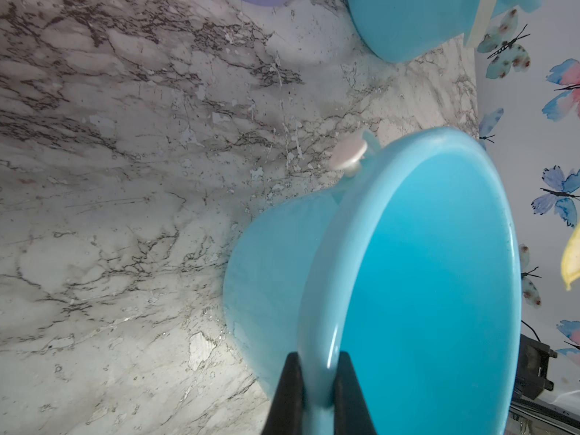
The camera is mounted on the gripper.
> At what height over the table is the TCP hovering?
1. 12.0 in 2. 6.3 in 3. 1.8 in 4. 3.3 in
2
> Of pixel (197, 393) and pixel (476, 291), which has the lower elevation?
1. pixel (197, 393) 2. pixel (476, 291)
1
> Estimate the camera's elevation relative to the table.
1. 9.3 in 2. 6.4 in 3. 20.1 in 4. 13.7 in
1
